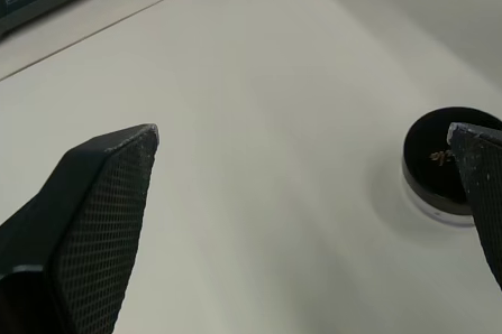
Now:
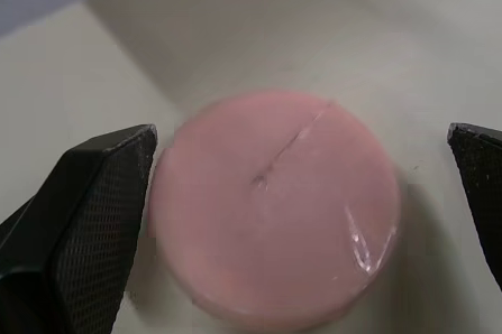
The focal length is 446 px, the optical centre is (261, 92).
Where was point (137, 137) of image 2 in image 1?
on the gripper
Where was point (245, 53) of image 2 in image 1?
out of view
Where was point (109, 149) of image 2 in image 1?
on the gripper
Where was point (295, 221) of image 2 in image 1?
out of view
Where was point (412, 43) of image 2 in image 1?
out of view
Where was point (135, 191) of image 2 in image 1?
on the gripper
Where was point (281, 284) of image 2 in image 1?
out of view
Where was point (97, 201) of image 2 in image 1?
on the gripper
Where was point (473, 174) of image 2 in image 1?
on the gripper
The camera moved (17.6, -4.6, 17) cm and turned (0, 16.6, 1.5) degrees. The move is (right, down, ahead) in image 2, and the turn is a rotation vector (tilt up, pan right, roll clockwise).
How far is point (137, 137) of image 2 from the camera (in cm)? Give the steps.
In image 1: it moves with the camera, so can't triangulate
Depth by eye ≈ 9.3 cm
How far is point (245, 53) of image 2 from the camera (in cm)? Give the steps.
In image 1: out of view, so can't triangulate
Depth by eye ≈ 14.2 cm
